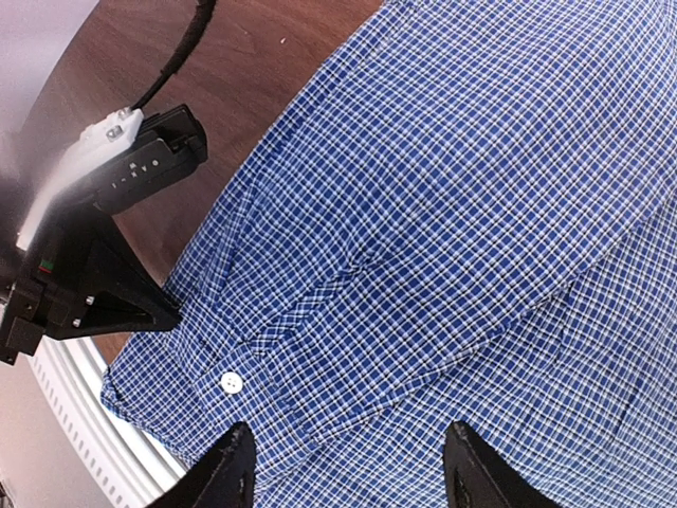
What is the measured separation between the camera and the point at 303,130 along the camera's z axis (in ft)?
0.642

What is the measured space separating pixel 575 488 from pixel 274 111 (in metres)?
0.289

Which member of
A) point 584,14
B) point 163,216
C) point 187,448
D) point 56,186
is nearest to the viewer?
point 56,186

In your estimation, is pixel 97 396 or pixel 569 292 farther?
pixel 97 396

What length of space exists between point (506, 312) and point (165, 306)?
0.612 feet

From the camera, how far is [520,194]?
161 millimetres

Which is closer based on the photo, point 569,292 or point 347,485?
point 569,292

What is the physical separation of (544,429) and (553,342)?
0.046m

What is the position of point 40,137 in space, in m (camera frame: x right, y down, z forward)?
(-0.384, -0.145, 0.324)

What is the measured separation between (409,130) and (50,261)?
0.185 m

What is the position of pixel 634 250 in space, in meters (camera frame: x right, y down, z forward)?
(0.150, -0.001, 0.143)

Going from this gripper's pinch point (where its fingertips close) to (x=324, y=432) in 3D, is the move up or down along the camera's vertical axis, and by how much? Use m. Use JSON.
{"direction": "down", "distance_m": 0.040}

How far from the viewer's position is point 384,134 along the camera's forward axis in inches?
7.25

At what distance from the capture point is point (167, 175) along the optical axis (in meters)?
0.131

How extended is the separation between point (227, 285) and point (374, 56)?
6.24 inches

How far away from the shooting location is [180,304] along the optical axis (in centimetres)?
20.5

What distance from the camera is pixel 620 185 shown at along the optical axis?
0.479ft

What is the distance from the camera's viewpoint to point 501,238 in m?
0.163

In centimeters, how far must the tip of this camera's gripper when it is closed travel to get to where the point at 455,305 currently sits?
9.5

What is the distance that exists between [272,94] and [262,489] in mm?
252

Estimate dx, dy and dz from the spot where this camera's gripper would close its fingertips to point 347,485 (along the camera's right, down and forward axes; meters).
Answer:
(0.000, 0.078, 0.082)

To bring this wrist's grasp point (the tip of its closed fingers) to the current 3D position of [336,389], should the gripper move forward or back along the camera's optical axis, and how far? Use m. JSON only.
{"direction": "forward", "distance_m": 0.081}

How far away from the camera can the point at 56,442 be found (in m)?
0.263

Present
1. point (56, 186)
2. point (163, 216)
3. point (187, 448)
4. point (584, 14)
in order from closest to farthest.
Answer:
point (56, 186) → point (584, 14) → point (187, 448) → point (163, 216)

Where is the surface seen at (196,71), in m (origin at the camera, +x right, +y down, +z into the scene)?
(-0.116, -0.142, 0.242)

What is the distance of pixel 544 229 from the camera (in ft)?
0.515
